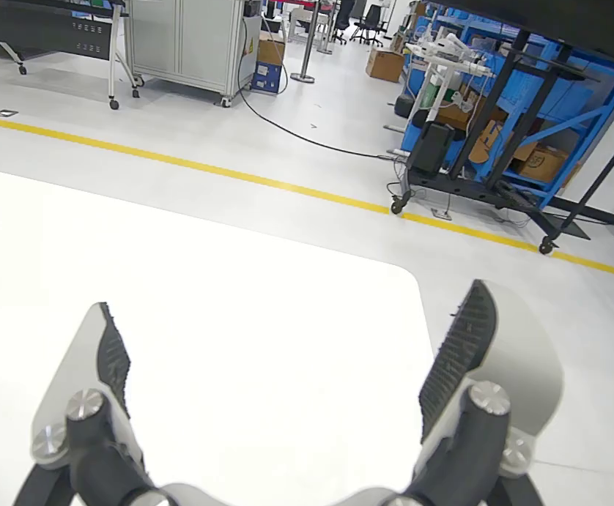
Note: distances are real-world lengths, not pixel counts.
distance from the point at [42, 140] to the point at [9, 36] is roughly 1.28 metres
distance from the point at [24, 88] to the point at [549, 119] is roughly 3.83 metres
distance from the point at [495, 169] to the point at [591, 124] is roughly 0.80 metres
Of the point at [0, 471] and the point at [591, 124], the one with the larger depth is the point at [591, 124].
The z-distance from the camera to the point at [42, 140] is 1.92 metres.
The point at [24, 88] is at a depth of 2.44 metres.
